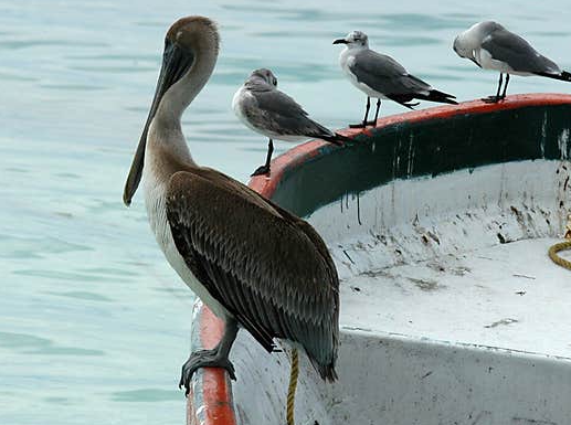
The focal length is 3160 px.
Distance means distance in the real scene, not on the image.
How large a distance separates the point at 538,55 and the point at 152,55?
50.0 feet

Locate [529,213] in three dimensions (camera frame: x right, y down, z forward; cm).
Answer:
(104, 0, 1344)

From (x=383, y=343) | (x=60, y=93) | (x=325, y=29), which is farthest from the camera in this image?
(x=325, y=29)

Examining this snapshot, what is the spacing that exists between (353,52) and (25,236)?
18.0ft

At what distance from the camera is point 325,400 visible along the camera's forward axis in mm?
10085

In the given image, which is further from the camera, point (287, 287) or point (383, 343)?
point (383, 343)

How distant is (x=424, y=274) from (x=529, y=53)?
5.34 feet

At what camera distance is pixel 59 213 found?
1906 centimetres

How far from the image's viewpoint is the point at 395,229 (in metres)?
12.7

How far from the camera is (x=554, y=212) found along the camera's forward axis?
1355 cm

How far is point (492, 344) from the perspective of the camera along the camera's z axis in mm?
10215

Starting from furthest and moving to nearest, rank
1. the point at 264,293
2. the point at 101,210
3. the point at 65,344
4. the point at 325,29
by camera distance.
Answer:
the point at 325,29
the point at 101,210
the point at 65,344
the point at 264,293

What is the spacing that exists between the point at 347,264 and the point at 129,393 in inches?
115

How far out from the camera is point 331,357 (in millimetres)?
8278

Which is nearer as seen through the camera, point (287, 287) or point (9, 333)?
point (287, 287)

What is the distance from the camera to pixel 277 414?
941cm

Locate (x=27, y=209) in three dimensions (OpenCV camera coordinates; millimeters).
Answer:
(-1569, -20, 19158)

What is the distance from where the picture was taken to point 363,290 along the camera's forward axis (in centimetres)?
1150

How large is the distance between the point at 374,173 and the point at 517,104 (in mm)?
1159

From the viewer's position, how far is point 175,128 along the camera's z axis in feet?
28.0

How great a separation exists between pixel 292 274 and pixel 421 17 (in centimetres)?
2626

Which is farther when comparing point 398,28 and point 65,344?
point 398,28

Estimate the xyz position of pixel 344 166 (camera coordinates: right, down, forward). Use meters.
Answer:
(0.23, -0.18, 12.23)
